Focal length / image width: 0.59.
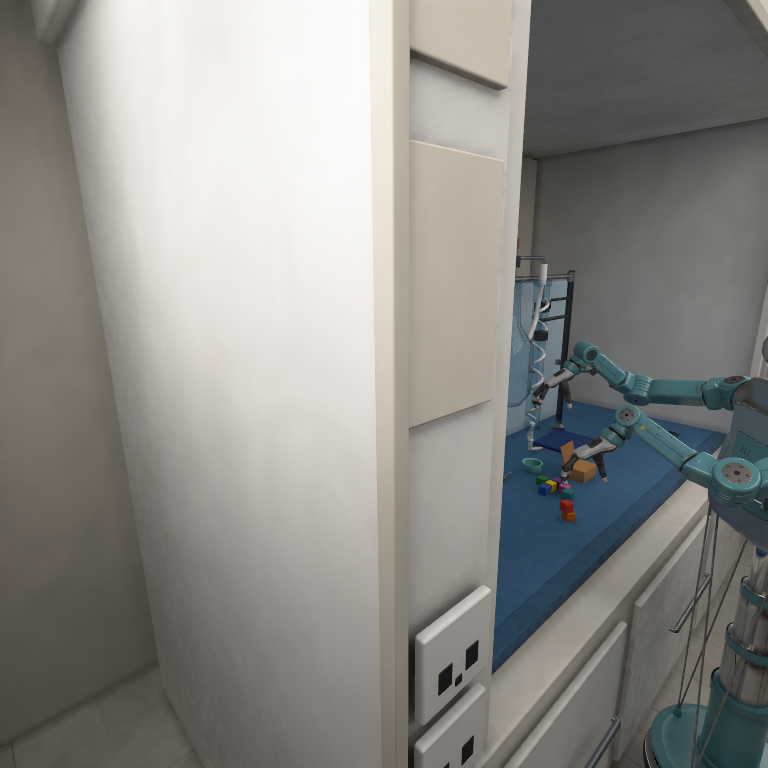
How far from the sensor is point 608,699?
1518 mm

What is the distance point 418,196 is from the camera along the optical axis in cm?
57.0

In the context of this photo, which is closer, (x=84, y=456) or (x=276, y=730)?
(x=276, y=730)

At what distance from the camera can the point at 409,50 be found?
51.5 centimetres

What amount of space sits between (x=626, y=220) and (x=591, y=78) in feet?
4.419

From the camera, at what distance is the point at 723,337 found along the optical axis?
2.707m

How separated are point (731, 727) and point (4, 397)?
8.893 ft

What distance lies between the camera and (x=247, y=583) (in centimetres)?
112.9

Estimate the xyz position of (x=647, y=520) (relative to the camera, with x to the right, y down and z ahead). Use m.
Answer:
(1.107, 0.573, 1.970)

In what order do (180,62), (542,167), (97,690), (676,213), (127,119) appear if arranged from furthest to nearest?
(542,167), (676,213), (97,690), (127,119), (180,62)

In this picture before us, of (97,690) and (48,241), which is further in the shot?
(97,690)

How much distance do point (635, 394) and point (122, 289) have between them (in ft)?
5.817

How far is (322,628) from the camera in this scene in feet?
2.895

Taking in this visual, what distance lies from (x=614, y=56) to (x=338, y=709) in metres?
2.119

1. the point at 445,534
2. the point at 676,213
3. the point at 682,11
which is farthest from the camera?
the point at 676,213

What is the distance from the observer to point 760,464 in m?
1.084

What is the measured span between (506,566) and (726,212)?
2.369m

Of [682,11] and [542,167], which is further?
[542,167]

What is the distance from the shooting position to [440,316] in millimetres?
638

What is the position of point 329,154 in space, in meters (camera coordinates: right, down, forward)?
(-0.072, -0.303, 0.619)

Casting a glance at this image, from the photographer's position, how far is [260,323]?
2.765 ft

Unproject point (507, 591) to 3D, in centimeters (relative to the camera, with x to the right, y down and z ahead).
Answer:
(39.2, 65.9, 148.9)

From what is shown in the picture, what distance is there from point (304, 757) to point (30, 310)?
1.719 m
